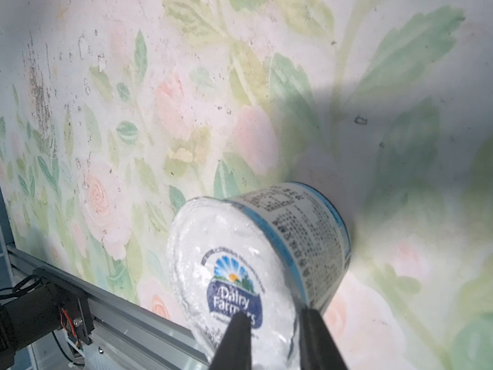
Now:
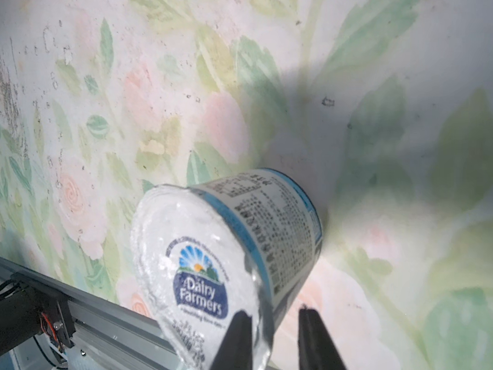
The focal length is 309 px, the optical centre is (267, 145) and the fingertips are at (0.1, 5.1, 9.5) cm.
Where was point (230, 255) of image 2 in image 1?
[268, 268]
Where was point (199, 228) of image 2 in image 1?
[238, 240]
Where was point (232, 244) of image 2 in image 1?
[271, 258]
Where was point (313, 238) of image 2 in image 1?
[343, 253]
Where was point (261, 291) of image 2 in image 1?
[298, 305]
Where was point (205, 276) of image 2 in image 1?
[239, 286]
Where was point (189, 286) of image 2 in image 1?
[223, 295]
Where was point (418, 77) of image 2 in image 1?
[453, 101]
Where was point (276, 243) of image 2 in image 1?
[311, 258]
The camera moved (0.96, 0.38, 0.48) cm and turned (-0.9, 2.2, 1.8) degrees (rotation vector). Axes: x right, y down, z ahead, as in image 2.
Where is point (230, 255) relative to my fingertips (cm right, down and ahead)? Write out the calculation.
Match in image 1: (268, 268)
Lens distortion: small
Without the rotation = (268, 268) rotated by (0.9, -2.2, -1.8) degrees = (260, 263)
Disparity in x = 260 - 230 = 30 px
Pixels from centre = 260 - 267 = -7 px
Depth = (focal length * move right - pixels from centre * move ahead) / disparity = (309 * 0.96 - (-7) * 0.48) / 30 = (296.64 - (-3.36)) / 30 = 300 / 30 = 10.0 cm
Right of the camera ≈ -1.2 cm
Down from the camera ≈ 3.3 cm
Offset = (right, down, depth) - fingertips = (-1.2, 3.3, 10.0) - (0.1, 5.1, 9.5) = (-1.3, -1.8, 0.5) cm
Between the fingers? maybe
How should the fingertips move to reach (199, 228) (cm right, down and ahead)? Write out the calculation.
Match in image 1: (238, 240)
Lens distortion: small
Without the rotation = (238, 240) rotated by (0.9, -2.2, -1.8) degrees = (229, 236)
Disparity in x = 229 - 199 = 30 px
Pixels from centre = 229 - 267 = -38 px
Depth = (focal length * move right - pixels from centre * move ahead) / disparity = (309 * 0.96 - (-38) * 0.48) / 30 = (296.64 - (-18.24)) / 30 = 314.88 / 30 = 10.5 cm
Right of the camera ≈ -2.3 cm
Down from the camera ≈ 2.6 cm
Offset = (right, down, depth) - fingertips = (-2.3, 2.6, 10.5) - (0.1, 5.1, 9.5) = (-2.4, -2.5, 1.0) cm
Between the fingers? no
